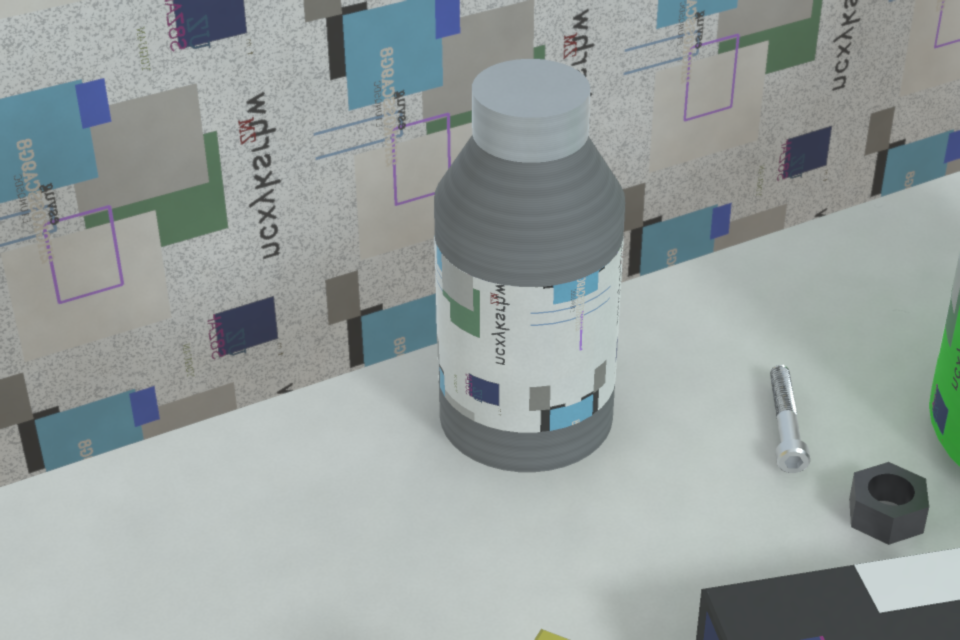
**Question:** Please give distance of the bolt at pixel column 787, row 423 from the nut at pixel column 894, row 491.
**Answer:** 36 mm

**Question:** Work out how far the spot at column 570, row 223 is from the bottle at pixel column 528, row 274.
**Answer:** 17 mm

**Question:** Compute the norm of the vector from the spot at column 510, row 194 to the spot at column 573, row 186.
**Answer:** 16 mm

**Question:** the depth at the bottle at pixel column 528, row 274?
**Answer:** 424 mm

**Question:** Of the nut at pixel column 894, row 491 and the spot at column 51, row 290, is the latter farther from the camera? (Y/N)
**Answer:** Y

**Question:** Nearer to camera: the spot at column 350, row 187, or the bolt at pixel column 787, row 423?
**Answer:** The bolt at pixel column 787, row 423

**Question:** Between the spot at column 573, row 186 and the spot at column 769, row 217, which is at greater depth?
**Answer:** The spot at column 769, row 217

**Question:** Between the spot at column 350, row 187 and the spot at column 51, row 290, what's the distance?
**Answer:** 158 mm

